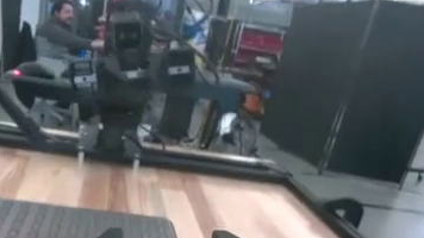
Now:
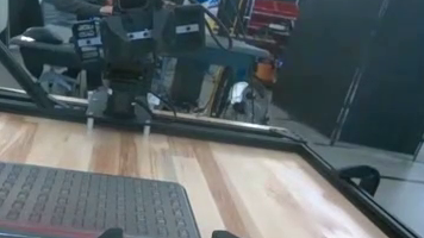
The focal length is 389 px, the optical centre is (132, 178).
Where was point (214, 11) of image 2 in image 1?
[202, 47]
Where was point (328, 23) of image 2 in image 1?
[311, 57]
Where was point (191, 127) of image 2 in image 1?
[179, 161]
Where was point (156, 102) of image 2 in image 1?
[146, 134]
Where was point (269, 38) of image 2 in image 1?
[256, 71]
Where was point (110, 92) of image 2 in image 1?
[100, 127]
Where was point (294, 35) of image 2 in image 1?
[280, 68]
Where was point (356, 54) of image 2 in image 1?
[340, 86]
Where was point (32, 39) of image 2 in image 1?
[25, 74]
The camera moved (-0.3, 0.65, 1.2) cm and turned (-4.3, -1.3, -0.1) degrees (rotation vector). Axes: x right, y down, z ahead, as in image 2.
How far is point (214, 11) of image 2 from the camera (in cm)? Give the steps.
In image 1: (202, 47)
Lens distortion: small
With the camera's turn undone = (202, 47) rotated by (4.3, 1.3, 0.1) degrees = (214, 13)
Parallax in y = 13 − 11 = 2 px, too small to triangulate
Depth by eye ≈ 147.6 cm
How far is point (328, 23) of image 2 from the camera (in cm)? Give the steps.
In image 1: (311, 57)
Lens distortion: small
With the camera's turn undone = (311, 57) rotated by (4.3, 1.3, 0.1) degrees = (327, 23)
Parallax in x = 327 − 328 = -1 px, too small to triangulate
Depth by eye ≈ 400.2 cm
